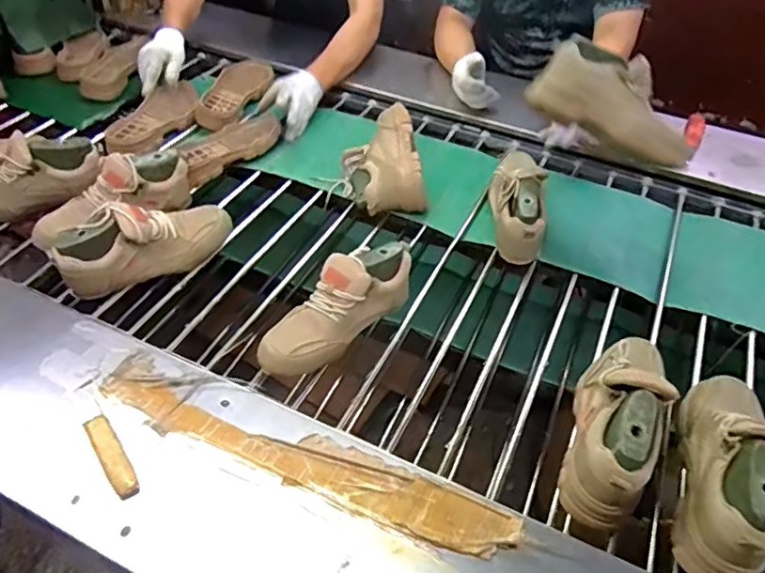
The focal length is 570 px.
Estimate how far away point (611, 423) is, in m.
0.649
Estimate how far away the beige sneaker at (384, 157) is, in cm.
107.5
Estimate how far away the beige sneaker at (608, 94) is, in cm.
91.6
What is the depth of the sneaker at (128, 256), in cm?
88.8
